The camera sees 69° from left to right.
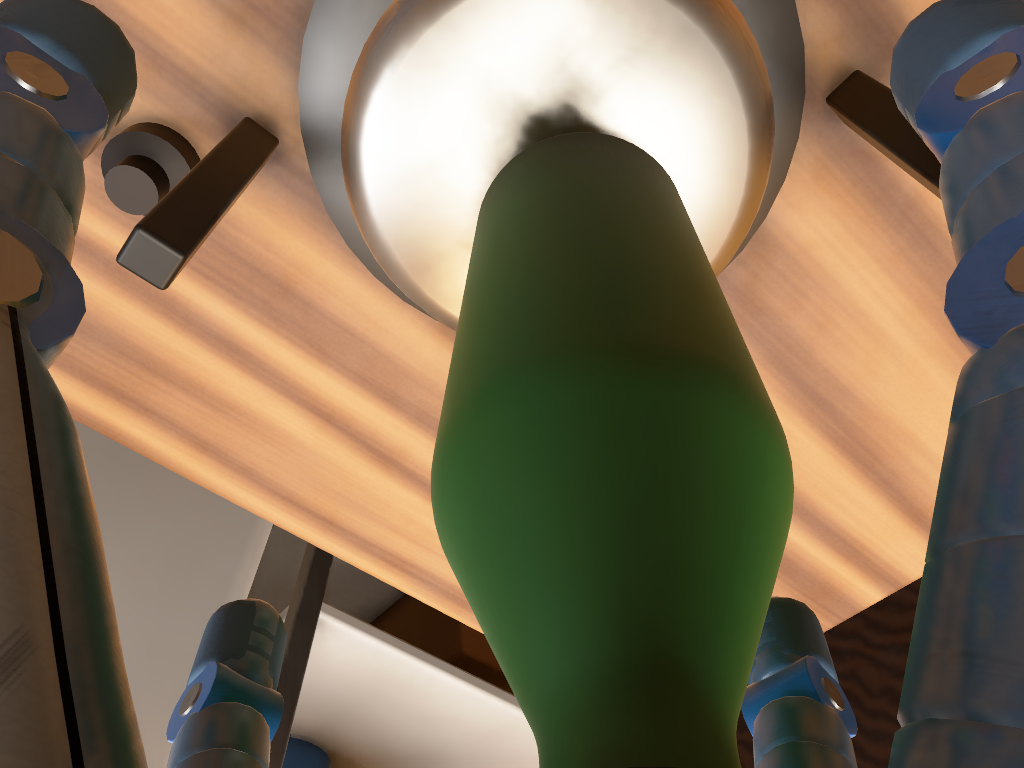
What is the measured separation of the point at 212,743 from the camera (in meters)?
0.133

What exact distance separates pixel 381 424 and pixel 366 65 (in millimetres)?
204

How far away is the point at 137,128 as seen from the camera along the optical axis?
0.961 ft

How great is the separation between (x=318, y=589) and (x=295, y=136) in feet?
1.650

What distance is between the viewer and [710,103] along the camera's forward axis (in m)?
0.226

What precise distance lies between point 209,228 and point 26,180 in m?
0.171

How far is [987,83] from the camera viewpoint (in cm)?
8.1

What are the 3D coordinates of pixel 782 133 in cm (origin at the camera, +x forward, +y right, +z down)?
(28.0, 10.2, -9.4)

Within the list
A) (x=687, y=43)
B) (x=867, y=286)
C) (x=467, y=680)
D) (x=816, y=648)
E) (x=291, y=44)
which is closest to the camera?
(x=816, y=648)

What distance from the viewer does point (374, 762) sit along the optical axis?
0.836m

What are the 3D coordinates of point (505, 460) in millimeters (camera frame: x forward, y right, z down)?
(117, -1, 12)

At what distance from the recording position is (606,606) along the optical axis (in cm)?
9.9

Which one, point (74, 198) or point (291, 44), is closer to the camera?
point (74, 198)

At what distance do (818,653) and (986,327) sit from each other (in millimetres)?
114

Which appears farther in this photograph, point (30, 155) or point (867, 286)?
point (867, 286)

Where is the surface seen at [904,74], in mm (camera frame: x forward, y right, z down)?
(98, 52, -41)

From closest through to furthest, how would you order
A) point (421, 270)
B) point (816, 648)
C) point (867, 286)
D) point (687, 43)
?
point (816, 648) → point (687, 43) → point (421, 270) → point (867, 286)

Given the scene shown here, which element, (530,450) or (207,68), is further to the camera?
(207,68)

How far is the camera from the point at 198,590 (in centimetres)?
58.4

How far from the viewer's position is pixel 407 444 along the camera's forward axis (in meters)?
0.398

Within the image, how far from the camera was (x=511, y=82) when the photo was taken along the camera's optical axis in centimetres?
22.2

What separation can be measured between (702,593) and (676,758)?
0.074 feet

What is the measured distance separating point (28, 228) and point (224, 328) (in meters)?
0.303
